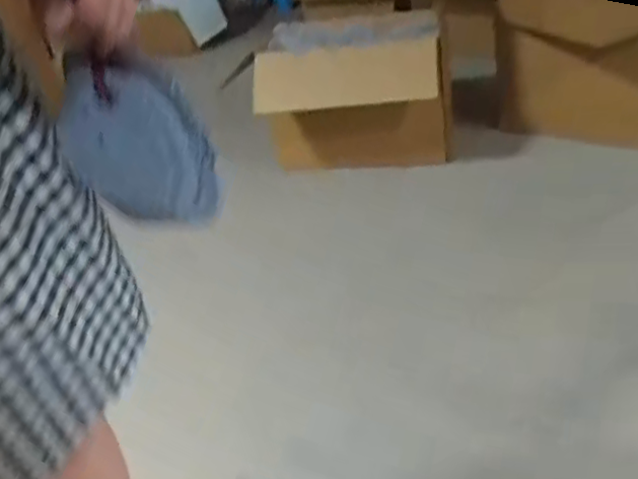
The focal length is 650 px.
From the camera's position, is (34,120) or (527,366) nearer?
(34,120)

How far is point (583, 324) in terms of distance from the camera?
1.43m

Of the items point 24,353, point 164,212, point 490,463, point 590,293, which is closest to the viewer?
point 24,353

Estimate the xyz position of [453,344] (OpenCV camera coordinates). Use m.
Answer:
(0.306, 0.238, 1.462)

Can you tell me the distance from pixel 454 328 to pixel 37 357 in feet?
3.39

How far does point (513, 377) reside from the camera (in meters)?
1.53

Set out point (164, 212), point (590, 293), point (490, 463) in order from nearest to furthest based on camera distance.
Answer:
point (164, 212) → point (490, 463) → point (590, 293)

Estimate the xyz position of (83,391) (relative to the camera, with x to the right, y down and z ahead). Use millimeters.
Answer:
(-214, 138, 606)

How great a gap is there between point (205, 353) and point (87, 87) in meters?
0.81

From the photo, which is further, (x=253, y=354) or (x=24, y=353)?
(x=253, y=354)

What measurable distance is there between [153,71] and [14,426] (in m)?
0.31

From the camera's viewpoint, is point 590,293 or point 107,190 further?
point 590,293

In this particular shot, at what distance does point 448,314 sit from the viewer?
1.39m

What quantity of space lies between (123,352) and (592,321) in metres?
1.12

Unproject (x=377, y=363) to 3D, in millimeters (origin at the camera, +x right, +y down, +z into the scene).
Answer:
(140, 294, 1536)

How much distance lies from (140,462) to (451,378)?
2.561 ft

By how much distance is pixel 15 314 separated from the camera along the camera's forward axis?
1.653ft

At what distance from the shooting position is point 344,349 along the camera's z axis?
4.913 ft

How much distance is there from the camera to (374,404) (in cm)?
162.2

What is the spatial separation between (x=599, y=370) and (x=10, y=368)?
1.39m

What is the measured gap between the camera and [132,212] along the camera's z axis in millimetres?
618

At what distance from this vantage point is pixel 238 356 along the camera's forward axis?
4.235ft

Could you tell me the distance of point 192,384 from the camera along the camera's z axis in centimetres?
128.8
